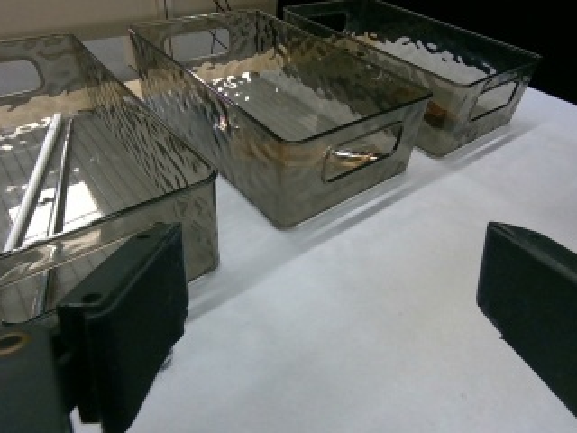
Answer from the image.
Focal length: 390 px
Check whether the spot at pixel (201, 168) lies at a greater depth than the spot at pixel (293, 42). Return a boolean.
False
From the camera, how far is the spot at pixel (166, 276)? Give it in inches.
3.4
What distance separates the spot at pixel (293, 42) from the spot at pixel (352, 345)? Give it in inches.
13.2
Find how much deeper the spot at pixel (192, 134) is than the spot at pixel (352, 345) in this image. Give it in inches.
5.1
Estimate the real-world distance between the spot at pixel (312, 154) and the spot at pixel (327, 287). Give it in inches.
3.5
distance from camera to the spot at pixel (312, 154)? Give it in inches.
10.2
